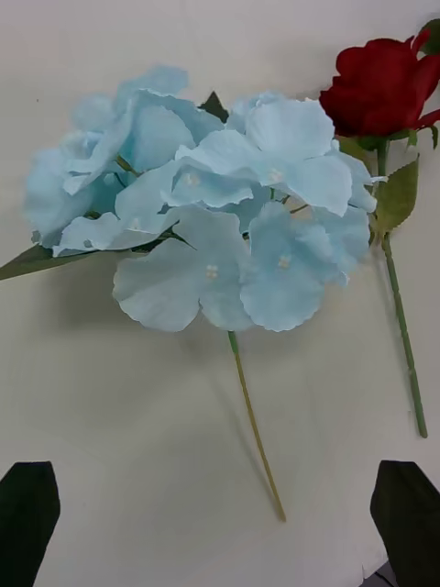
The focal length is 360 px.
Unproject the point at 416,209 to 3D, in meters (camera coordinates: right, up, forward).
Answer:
(0.176, 0.075, 0.316)

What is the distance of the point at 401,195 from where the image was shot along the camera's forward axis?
0.266m

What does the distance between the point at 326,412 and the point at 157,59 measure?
0.906 ft

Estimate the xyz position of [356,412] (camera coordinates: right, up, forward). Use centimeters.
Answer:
(11.0, -9.5, 28.5)

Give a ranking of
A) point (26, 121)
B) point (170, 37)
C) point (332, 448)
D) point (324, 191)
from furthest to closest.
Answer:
point (332, 448) > point (170, 37) > point (26, 121) > point (324, 191)

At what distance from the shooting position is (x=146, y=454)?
22.3cm

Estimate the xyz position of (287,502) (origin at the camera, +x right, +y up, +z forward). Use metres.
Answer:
(0.051, -0.152, 0.260)

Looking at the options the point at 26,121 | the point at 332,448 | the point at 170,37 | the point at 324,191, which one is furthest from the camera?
the point at 332,448

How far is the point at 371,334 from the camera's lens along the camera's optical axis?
0.962 feet

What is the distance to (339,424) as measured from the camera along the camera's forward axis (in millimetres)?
279

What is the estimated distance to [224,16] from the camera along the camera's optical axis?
25.0cm

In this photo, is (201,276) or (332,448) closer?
(201,276)

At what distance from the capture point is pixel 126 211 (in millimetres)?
135

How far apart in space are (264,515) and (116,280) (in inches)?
8.37

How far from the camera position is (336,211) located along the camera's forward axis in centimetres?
12.4

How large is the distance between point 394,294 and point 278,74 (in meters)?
0.197

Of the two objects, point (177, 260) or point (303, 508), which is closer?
point (177, 260)

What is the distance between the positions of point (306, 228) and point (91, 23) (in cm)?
19.7

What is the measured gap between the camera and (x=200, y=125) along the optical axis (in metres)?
0.162

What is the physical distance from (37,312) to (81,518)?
12.3 cm

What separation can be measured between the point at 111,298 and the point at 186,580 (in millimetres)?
189

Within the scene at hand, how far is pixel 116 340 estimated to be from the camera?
21.8 centimetres

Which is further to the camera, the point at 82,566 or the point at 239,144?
the point at 82,566
